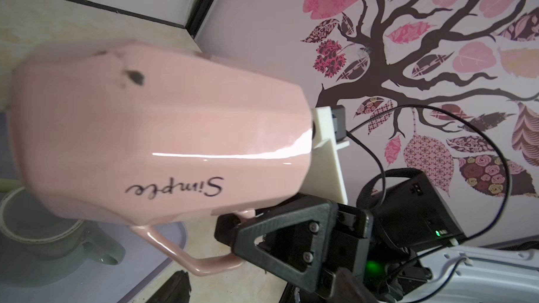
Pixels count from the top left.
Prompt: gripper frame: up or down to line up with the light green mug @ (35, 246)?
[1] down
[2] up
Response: 1

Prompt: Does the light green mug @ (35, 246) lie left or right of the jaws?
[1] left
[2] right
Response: 1

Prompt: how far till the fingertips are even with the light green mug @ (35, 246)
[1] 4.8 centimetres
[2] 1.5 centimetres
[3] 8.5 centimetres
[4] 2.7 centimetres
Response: 1

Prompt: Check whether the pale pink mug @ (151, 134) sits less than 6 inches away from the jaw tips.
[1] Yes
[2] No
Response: 1

